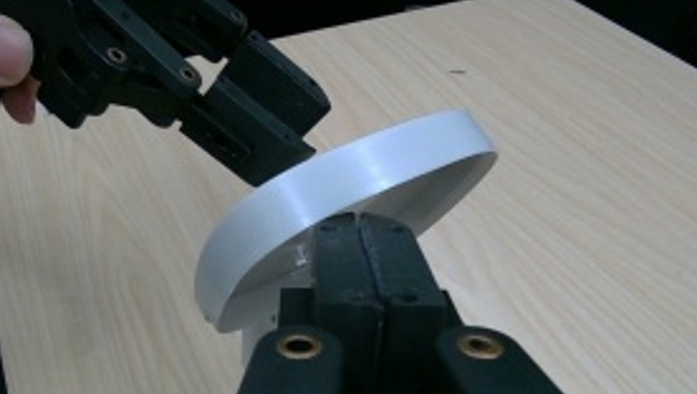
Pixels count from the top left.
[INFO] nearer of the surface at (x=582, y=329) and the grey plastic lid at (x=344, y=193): the grey plastic lid at (x=344, y=193)
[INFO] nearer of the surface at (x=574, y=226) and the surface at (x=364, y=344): the surface at (x=364, y=344)
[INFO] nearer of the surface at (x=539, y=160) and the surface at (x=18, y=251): the surface at (x=18, y=251)
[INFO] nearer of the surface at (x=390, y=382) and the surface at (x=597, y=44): the surface at (x=390, y=382)
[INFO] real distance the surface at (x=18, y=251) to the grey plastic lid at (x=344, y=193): 26 cm
